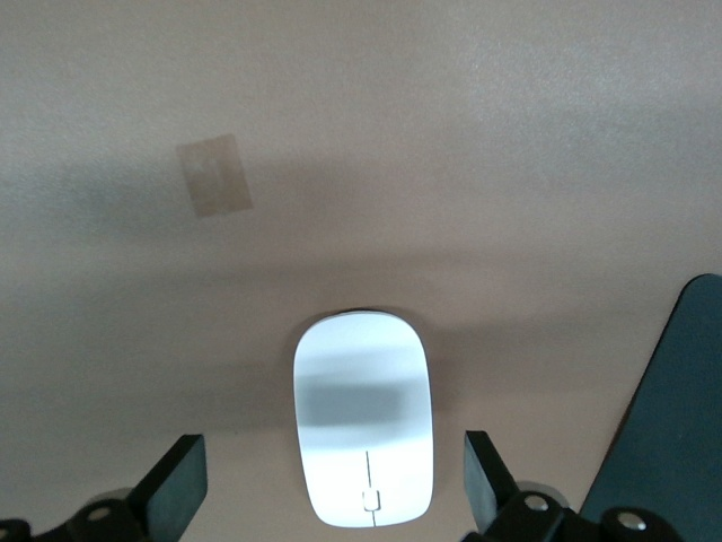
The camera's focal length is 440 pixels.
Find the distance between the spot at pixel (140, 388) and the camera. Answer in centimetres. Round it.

Estimated at 20cm.

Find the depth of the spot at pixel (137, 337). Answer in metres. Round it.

I'd say 0.19m.

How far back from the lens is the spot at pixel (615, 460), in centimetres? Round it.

It's roughly 22cm from the lens.

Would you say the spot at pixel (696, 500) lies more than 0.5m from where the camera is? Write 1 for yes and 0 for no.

0

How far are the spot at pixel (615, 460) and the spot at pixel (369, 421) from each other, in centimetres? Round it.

13cm or so.

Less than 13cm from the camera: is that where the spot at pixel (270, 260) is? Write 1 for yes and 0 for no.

0

